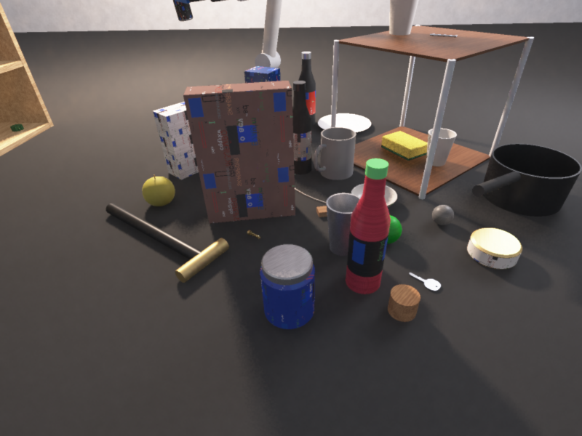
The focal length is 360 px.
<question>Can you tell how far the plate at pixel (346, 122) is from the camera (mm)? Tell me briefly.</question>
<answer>Roughly 1239 mm.</answer>
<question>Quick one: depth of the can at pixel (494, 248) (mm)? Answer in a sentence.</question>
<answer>I'd say 634 mm.</answer>
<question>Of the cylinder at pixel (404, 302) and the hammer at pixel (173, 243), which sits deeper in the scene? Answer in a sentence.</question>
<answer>The hammer is more distant.</answer>
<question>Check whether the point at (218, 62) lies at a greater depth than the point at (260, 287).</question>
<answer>yes</answer>
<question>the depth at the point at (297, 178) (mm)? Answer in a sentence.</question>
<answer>The point at (297, 178) sits about 935 mm away.</answer>
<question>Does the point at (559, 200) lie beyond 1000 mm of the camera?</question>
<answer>no</answer>
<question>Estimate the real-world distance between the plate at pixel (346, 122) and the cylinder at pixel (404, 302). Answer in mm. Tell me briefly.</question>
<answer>roughly 839 mm</answer>
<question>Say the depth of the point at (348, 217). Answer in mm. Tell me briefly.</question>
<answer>Around 619 mm.</answer>
